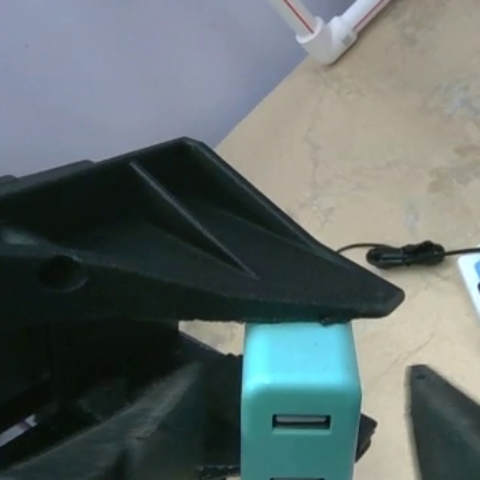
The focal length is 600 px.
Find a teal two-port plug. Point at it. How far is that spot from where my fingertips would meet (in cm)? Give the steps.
Where the fingertips would meet: at (307, 364), depth ≈ 14.8 cm
Teal two-port plug: at (301, 374), depth ≈ 12.6 cm
Forward = object depth - fingertip depth = 12.6 - 14.8 = -2.2 cm
Right of the fingertips ≈ -0.1 cm
Down from the fingertips ≈ -0.2 cm
Distance = √(forward² + right² + down²) = √((-2.2)² + (-0.1)² + (-0.2)²) = 2.2 cm
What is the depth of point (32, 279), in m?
0.122
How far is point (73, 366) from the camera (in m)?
0.173
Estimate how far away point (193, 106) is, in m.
0.715
